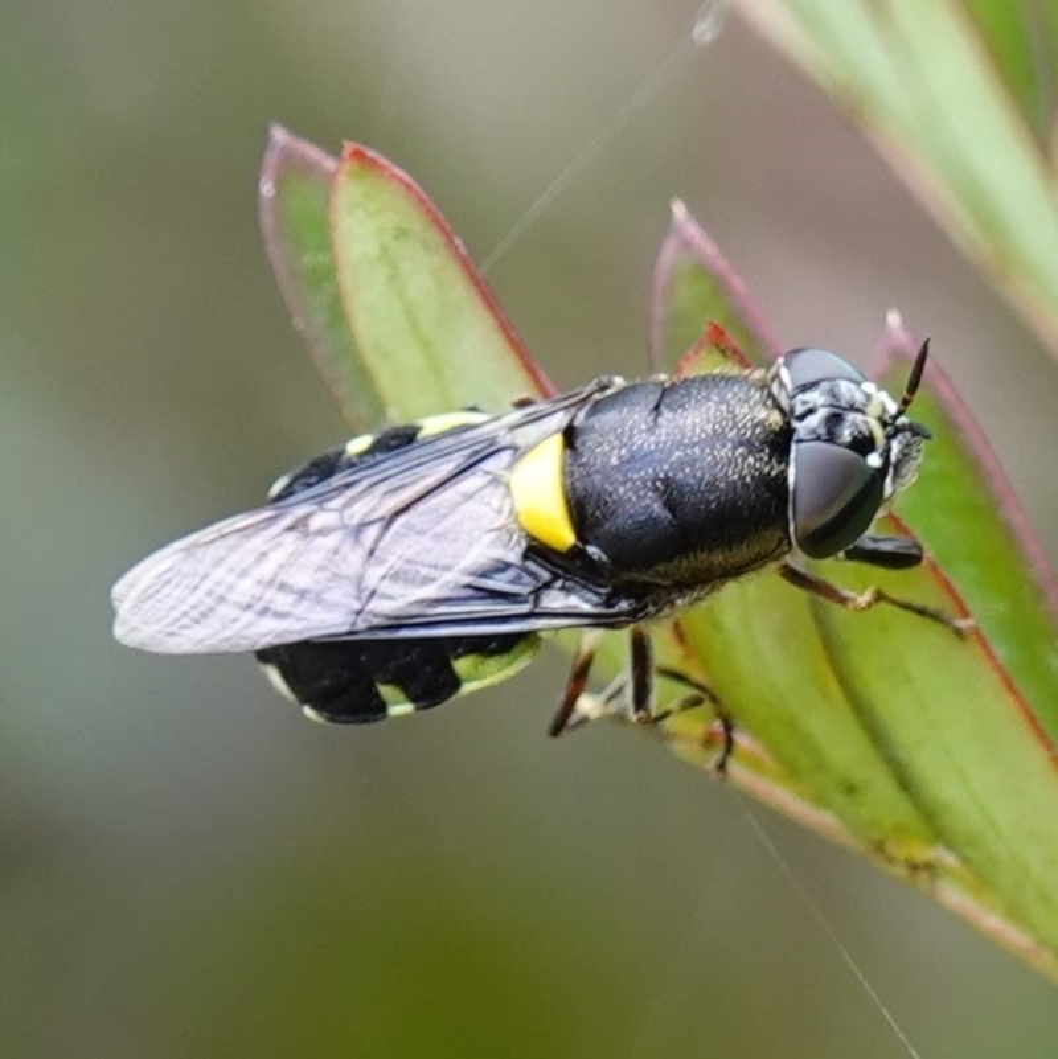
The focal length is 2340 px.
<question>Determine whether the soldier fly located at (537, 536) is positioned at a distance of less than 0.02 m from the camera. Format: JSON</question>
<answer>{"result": false}</answer>
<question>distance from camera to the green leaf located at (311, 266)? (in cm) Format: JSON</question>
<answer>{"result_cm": 2.9}</answer>
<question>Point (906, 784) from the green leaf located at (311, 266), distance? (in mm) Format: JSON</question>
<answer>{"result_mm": 10}</answer>
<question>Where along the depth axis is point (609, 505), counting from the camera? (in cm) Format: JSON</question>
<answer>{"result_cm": 3.7}</answer>
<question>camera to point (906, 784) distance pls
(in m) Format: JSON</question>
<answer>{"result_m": 0.026}</answer>
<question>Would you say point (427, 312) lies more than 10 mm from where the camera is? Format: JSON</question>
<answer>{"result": true}</answer>
